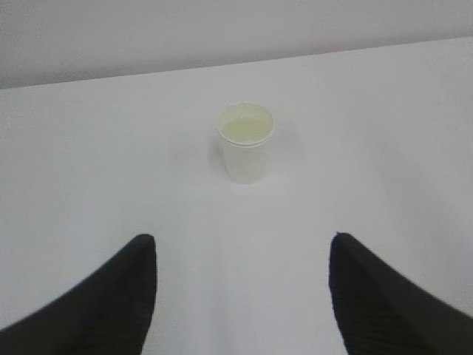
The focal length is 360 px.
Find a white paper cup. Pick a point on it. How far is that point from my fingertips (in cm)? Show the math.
Where the fingertips would meet: at (243, 261), depth ≈ 12.0 cm
White paper cup: at (245, 154), depth ≈ 41.5 cm
Ahead = object depth - fingertip depth = 41.5 - 12.0 = 29.5 cm
Right of the fingertips ≈ 0.8 cm
Down from the fingertips ≈ -4.4 cm
Distance = sqrt(ahead^2 + right^2 + down^2) = sqrt(29.5^2 + 0.8^2 + (-4.4)^2) = 29.8 cm
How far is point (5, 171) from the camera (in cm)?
49.8
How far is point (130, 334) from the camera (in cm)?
9.7
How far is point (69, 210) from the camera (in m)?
0.452
